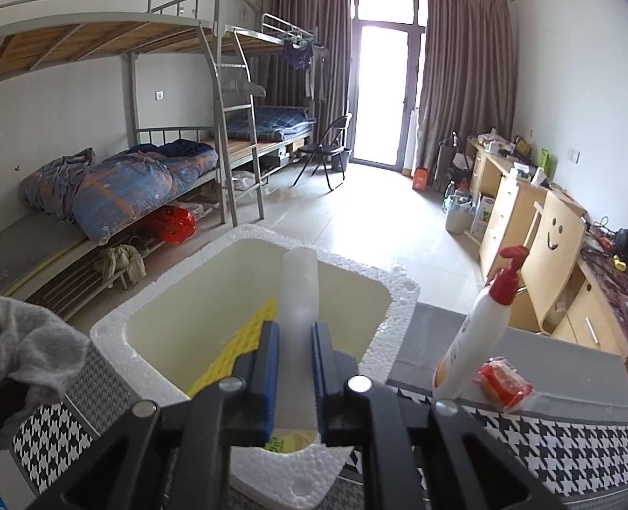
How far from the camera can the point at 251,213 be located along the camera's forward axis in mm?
2279

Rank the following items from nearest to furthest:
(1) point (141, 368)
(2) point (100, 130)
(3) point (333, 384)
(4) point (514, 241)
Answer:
(3) point (333, 384), (1) point (141, 368), (4) point (514, 241), (2) point (100, 130)

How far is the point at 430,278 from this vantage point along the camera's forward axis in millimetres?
1768

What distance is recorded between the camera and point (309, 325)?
122 millimetres

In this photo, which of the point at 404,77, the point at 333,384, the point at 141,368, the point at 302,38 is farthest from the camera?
the point at 404,77

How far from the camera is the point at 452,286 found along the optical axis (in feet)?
5.583

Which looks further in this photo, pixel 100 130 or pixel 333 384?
pixel 100 130

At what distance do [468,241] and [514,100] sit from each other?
79.31 inches

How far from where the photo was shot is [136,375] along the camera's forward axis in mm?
123

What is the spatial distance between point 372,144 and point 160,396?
3.808 meters

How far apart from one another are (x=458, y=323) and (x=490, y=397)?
0.440ft

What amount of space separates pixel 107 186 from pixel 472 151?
10.048 feet

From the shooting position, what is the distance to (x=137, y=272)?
1.426 meters

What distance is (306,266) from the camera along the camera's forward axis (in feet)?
0.469

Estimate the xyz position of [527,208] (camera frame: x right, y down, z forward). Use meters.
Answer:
(1.233, -0.267, 1.291)

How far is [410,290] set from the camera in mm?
201

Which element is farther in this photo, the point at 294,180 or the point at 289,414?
the point at 294,180

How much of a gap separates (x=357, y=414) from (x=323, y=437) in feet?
0.039

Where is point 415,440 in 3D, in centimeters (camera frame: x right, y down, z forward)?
(3.0, 5.3, 6.6)

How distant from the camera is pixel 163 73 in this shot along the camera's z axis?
6.579 feet

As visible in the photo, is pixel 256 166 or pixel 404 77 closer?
pixel 256 166

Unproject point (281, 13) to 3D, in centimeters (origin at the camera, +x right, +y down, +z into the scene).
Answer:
(-35.8, -317.4, 274.4)

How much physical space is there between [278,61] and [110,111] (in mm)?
2362
